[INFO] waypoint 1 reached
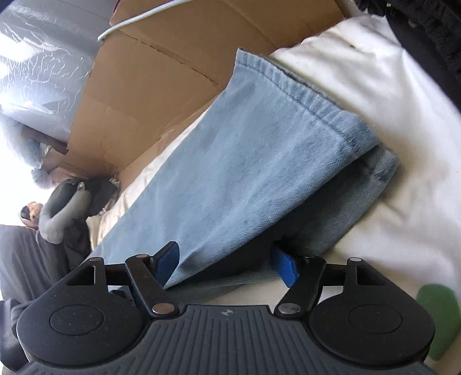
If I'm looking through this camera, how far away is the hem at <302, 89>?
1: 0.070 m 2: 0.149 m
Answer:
2
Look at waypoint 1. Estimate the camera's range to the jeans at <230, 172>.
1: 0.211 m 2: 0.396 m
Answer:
1
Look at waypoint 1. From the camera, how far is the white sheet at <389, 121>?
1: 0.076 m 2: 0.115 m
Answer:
2
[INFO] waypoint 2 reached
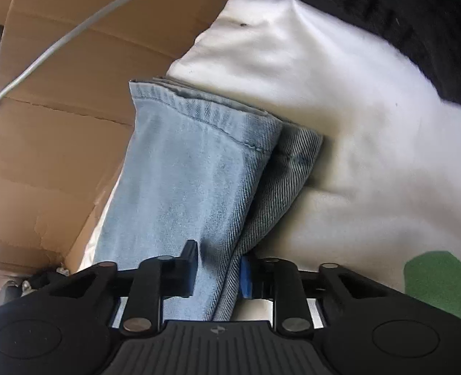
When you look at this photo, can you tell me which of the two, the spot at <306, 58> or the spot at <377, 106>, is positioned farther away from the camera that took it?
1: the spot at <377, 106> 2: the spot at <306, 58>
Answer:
2
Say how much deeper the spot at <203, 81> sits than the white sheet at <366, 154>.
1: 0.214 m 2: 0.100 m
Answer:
2
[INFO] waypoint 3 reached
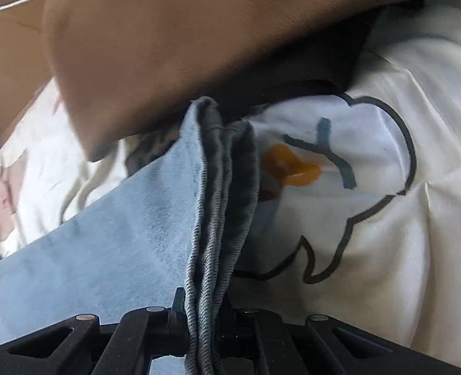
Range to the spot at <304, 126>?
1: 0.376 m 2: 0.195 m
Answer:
2
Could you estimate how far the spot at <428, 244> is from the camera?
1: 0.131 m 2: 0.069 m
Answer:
1
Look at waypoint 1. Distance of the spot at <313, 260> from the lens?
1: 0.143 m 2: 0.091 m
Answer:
2
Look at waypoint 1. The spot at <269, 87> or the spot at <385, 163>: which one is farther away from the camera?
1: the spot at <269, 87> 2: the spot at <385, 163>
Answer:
1
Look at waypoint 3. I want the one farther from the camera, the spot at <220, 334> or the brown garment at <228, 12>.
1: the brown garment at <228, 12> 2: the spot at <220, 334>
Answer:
1
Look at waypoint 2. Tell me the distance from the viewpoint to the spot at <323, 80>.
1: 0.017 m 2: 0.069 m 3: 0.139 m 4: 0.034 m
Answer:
3
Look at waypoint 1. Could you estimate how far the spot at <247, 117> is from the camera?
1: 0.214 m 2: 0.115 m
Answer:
1
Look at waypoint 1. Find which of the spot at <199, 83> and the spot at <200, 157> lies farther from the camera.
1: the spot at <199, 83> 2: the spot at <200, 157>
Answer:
1
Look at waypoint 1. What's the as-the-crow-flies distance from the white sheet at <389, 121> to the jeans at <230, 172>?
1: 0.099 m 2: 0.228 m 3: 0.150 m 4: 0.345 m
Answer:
3
